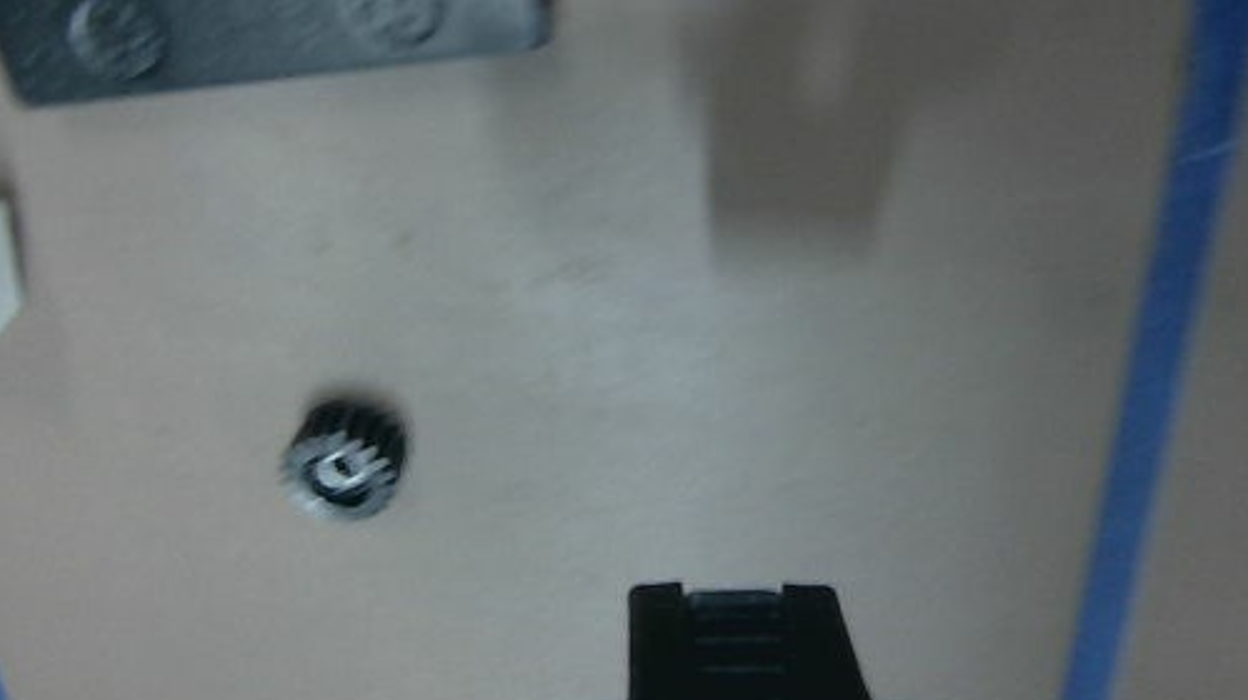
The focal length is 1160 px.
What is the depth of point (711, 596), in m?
0.154
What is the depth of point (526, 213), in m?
0.201
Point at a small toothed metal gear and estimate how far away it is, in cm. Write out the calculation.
Location: (343, 463)
Opposite edges: (285, 450), (401, 469)
Size in the image = sqrt((401 - 285)^2 + (469 - 450)^2) = 118 px
True size ≈ 2.2 cm
Distance = focal length * true size / size in the image = 1160 * 2.2 / 118 = 21.6 cm
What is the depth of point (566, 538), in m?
0.232
